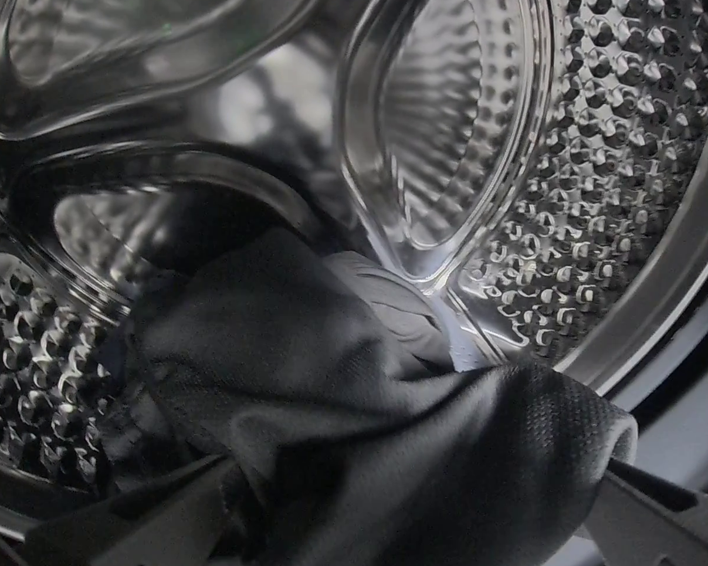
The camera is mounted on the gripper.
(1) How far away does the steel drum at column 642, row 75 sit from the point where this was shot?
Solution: 14.0 cm
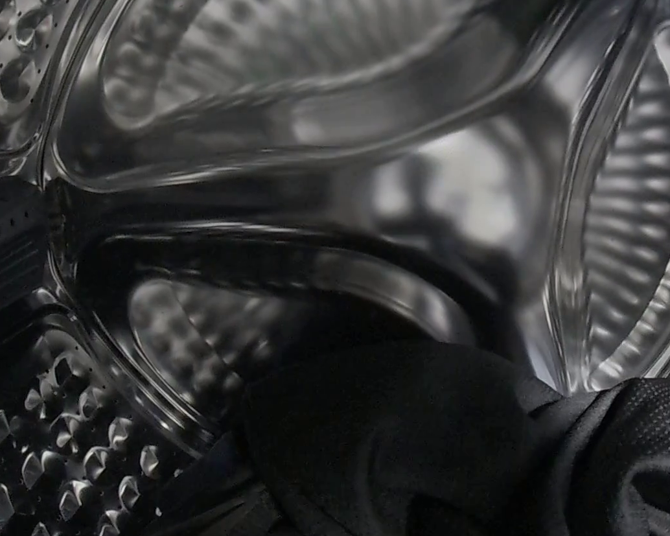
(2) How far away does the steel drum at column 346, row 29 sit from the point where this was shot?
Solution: 14.0 cm
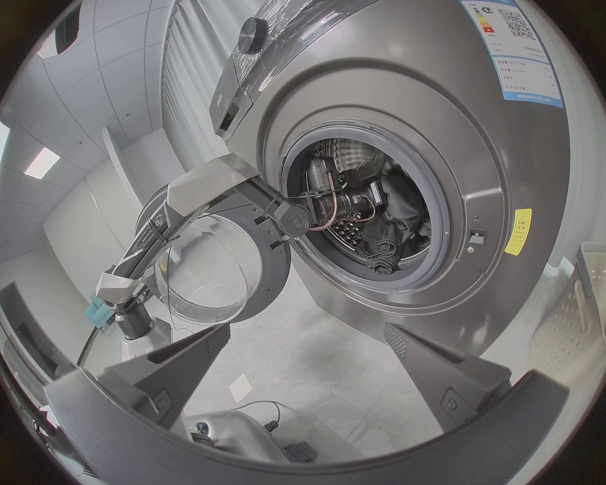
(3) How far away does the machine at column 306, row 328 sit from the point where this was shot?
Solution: 64.6 cm
